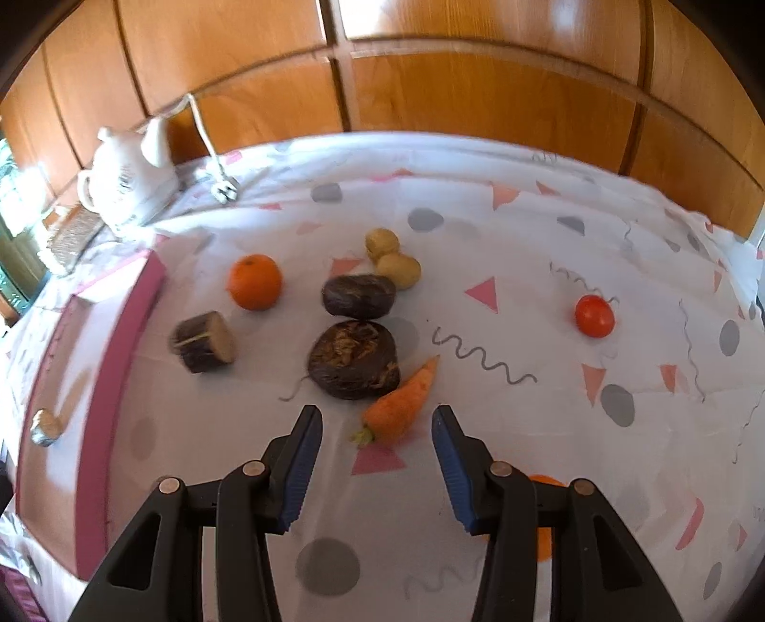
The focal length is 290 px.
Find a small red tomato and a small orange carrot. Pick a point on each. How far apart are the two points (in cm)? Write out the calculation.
Small red tomato: pixel (594, 316), depth ≈ 15.2 cm
Small orange carrot: pixel (399, 406), depth ≈ 13.4 cm
Offset in the image plane ≈ 13.8 cm
Depth offset = 15.2 - 13.4 = 1.8 cm
Total distance = √(offset in the image plane² + depth offset²) = √(13.8² + 1.8²) = 13.9 cm
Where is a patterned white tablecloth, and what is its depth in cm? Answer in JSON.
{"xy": [526, 287], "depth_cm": 19.0}
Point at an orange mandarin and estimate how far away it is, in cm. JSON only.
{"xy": [255, 281], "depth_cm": 17.6}
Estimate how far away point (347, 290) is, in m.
0.161
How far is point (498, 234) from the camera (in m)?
0.219
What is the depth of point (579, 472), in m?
0.117
